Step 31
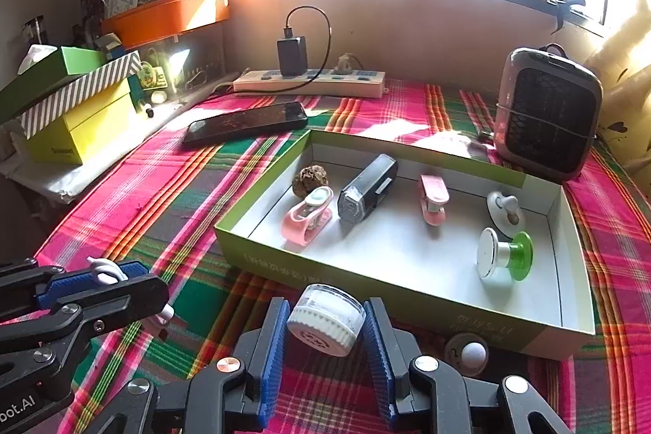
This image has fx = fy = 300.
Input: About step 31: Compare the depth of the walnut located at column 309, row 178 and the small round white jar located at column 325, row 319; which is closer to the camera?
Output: the small round white jar
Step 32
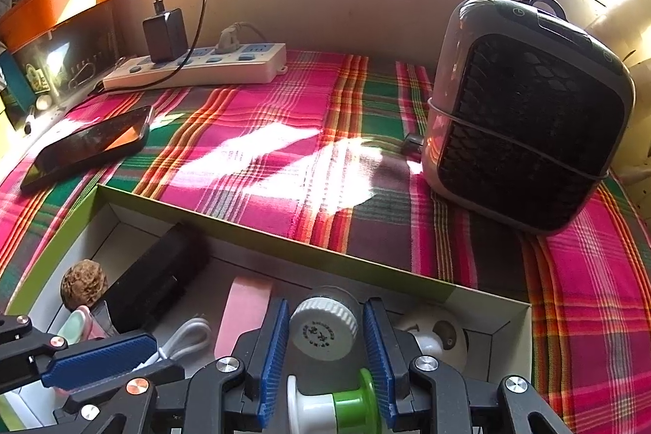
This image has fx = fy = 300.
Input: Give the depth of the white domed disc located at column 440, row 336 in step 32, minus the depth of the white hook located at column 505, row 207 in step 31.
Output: -90 mm
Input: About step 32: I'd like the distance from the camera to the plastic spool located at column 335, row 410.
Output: 90 mm
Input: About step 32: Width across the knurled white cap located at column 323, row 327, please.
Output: 25 mm
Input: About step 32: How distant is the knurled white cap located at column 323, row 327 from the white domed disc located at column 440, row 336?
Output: 47 mm
